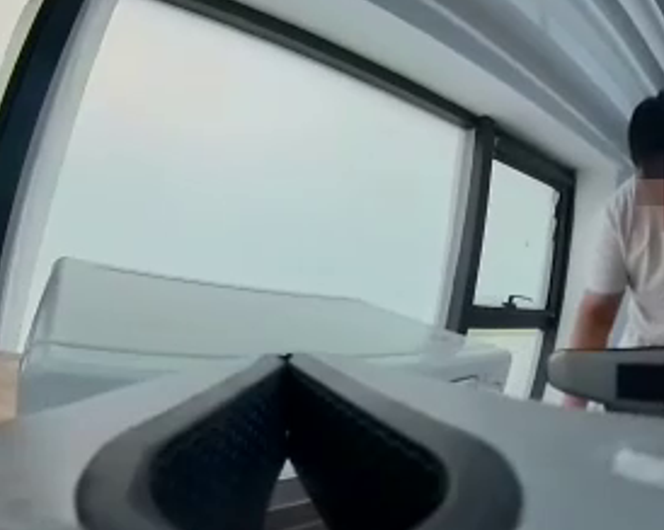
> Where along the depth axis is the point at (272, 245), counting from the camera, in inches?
The camera is 46.0 inches from the point at (272, 245).
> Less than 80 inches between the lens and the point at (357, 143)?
Yes
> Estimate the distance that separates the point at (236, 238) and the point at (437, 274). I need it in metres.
Estimated: 0.891 metres.
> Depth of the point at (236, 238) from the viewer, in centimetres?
Estimated at 110.2 centimetres.
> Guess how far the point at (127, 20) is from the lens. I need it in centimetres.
Estimated at 80.5 centimetres.
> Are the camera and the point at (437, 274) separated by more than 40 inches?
Yes
